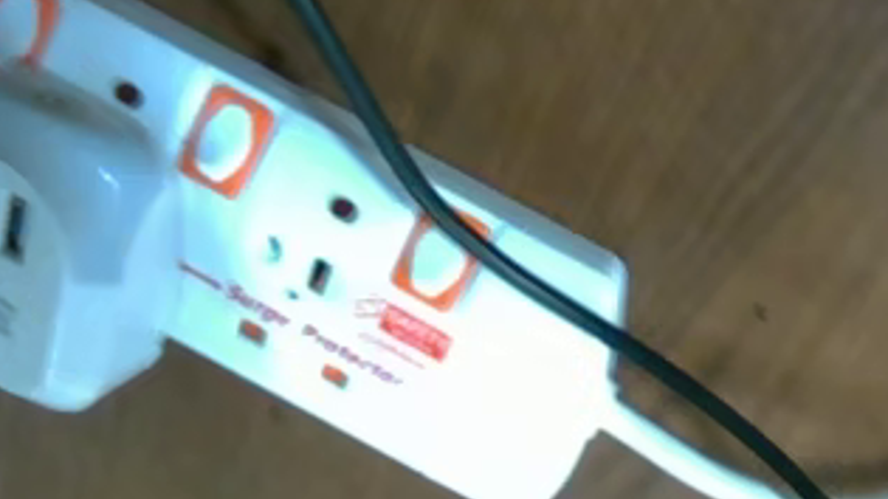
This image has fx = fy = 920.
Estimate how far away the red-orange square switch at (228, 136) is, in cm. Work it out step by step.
Physical size ≈ 2.2 cm
Edge pixels: (204, 184), (249, 96)
Size in pixels = √((249 − 204)² + (184 − 96)²) = 99 px
Distance = focal length × physical size ÷ size in pixels = 920 × 2.2 ÷ 99 = 20.4 cm
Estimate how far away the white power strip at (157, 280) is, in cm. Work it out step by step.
Physical size ≈ 8.3 cm
Edge pixels: (95, 398), (269, 72)
Size in pixels = √((269 − 95)² + (398 − 72)²) = 370 px
Distance = focal length × physical size ÷ size in pixels = 920 × 8.3 ÷ 370 = 20.6 cm
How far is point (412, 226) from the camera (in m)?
0.201
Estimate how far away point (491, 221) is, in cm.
20.2
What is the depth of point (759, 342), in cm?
22.0
